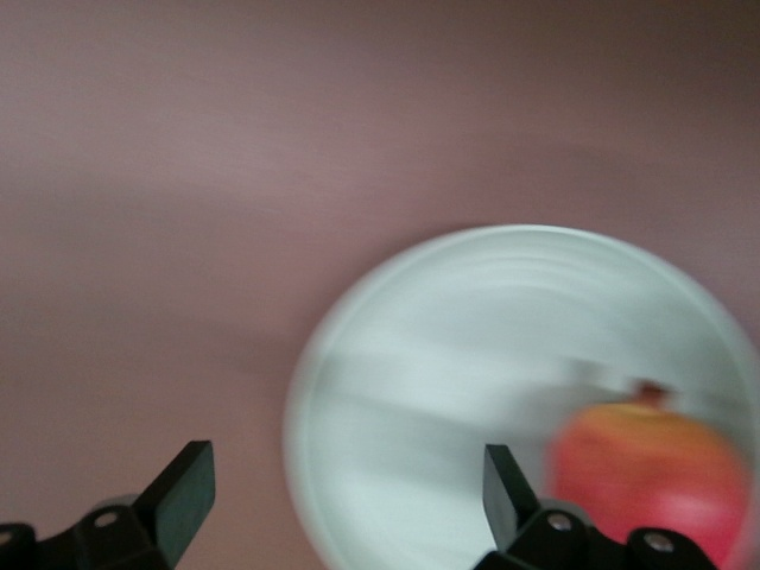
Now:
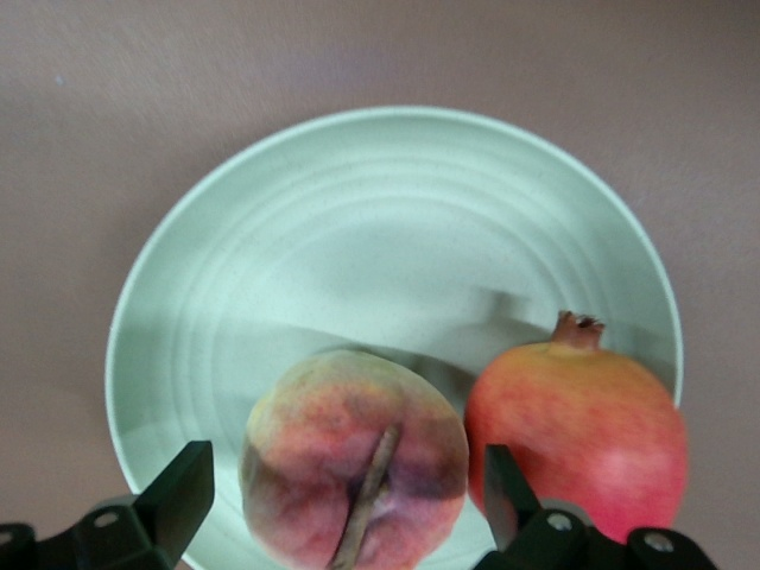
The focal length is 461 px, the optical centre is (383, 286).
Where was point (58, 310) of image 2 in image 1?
[257, 364]
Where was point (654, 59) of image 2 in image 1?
[723, 172]
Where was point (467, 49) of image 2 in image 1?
[564, 172]
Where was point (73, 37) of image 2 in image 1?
[286, 178]
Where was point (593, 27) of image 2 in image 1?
[667, 151]
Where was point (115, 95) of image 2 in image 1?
[309, 214]
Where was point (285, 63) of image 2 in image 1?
[427, 188]
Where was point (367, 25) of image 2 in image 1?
[488, 160]
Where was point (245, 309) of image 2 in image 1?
[392, 367]
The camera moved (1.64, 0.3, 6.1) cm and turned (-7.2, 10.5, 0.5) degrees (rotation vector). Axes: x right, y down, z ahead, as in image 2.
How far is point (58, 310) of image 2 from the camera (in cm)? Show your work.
In image 1: (257, 364)
Lens distortion: small
With the camera's turn undone = (257, 364) rotated by (7.2, -10.5, -0.5) degrees = (163, 310)
Shift in x = 163 - 58 = 105 px
Pixels from centre = 163 - 383 = -220 px
Depth = (focal length * move right - pixels from centre * move ahead) / shift = (461 * 1.64 - (-220) * 6.1) / 105 = (756.04 - (-1342)) / 105 = 2098.04 / 105 = 20.0 cm
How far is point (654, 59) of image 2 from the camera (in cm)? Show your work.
In image 1: (723, 172)
Lens distortion: small
With the camera's turn undone = (723, 172) rotated by (7.2, -10.5, -0.5) degrees = (615, 122)
Shift in y = 122 - 59 = 63 px
Pixels from centre = 122 - 286 = -164 px
Depth = (focal length * move down - pixels from centre * move ahead) / shift = (461 * 0.3 - (-164) * 6.1) / 63 = (138.3 - (-1000.4)) / 63 = 1138.7 / 63 = 18.1 cm
